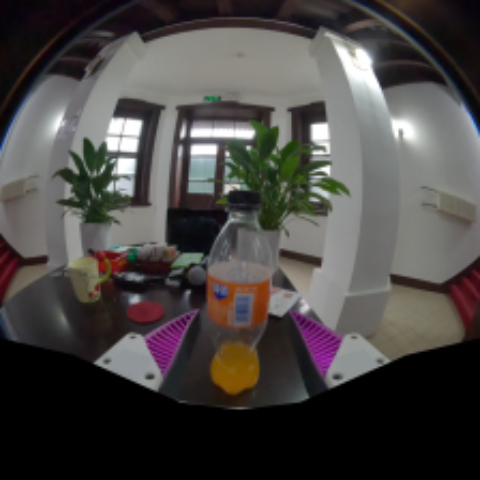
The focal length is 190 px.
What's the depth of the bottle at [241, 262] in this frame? roughly 150 millimetres
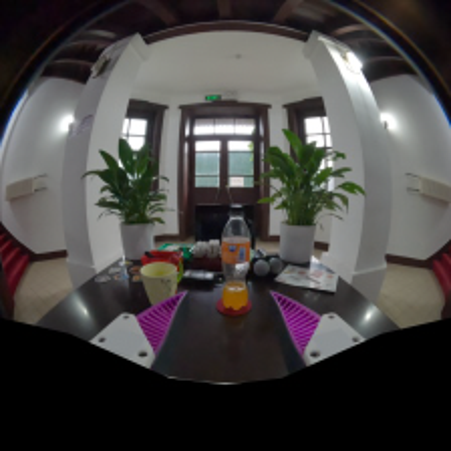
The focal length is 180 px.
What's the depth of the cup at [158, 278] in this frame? roughly 361 millimetres
